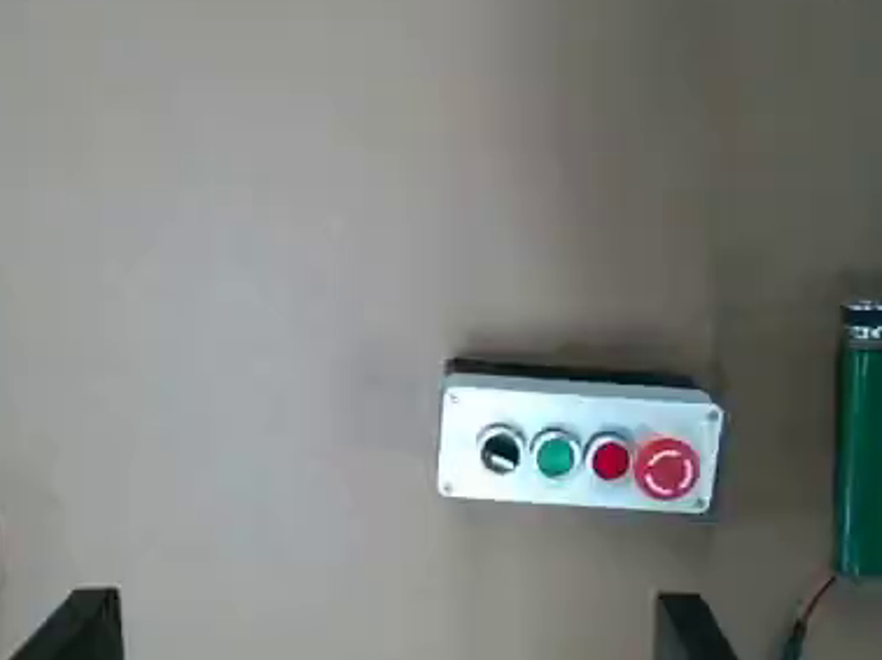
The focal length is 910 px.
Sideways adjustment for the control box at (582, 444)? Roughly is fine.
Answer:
right by 3 in
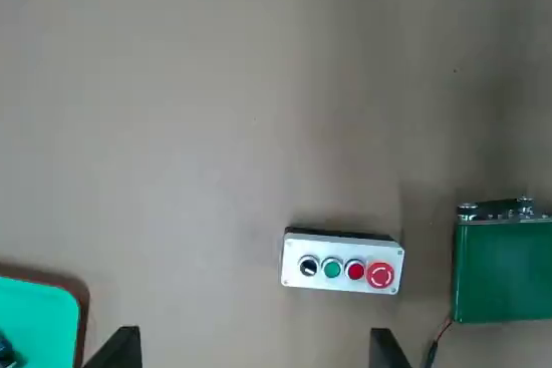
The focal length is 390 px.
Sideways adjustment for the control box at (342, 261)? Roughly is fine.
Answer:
right by 4 in
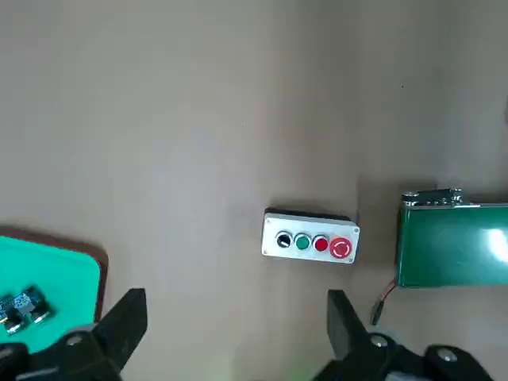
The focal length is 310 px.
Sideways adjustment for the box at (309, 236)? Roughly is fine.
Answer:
right by 4 in
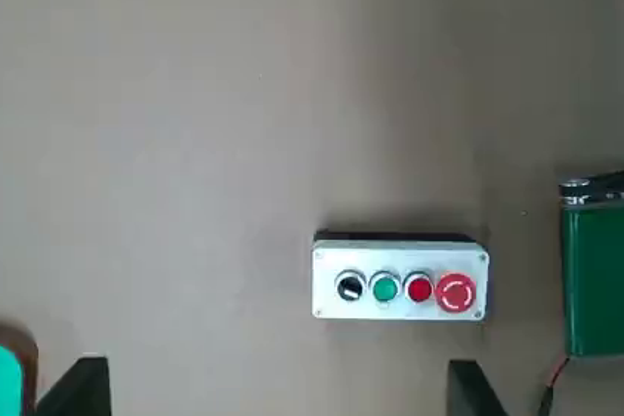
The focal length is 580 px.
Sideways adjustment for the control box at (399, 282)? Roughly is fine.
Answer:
right by 3 in
